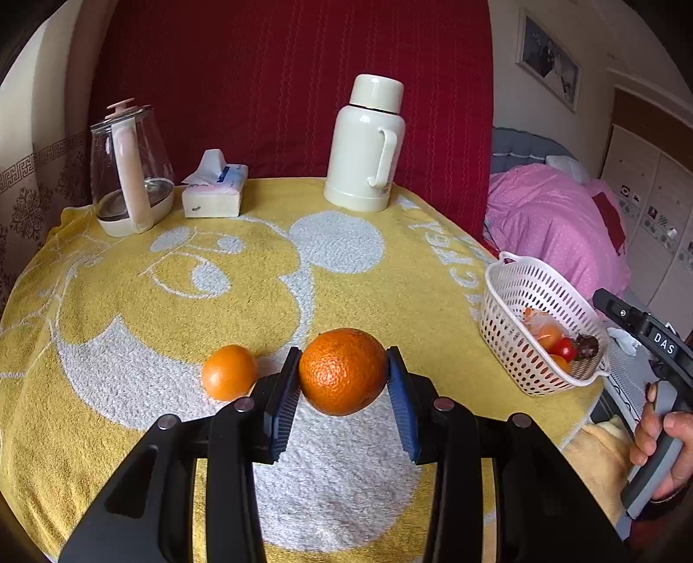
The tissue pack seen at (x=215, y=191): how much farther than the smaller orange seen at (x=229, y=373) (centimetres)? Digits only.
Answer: 18.2
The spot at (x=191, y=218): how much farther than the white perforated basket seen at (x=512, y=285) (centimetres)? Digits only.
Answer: 7.0
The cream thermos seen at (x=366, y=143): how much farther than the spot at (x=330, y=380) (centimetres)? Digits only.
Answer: 28.7
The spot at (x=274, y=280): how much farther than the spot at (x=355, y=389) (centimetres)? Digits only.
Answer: 18.9
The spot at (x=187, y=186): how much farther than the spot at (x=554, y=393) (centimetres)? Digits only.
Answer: 16.2
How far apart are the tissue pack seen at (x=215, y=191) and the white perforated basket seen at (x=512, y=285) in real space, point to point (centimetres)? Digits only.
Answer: 42.9
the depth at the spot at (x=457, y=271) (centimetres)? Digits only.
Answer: 35.8
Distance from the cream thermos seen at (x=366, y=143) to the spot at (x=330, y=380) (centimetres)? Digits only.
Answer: 39.2
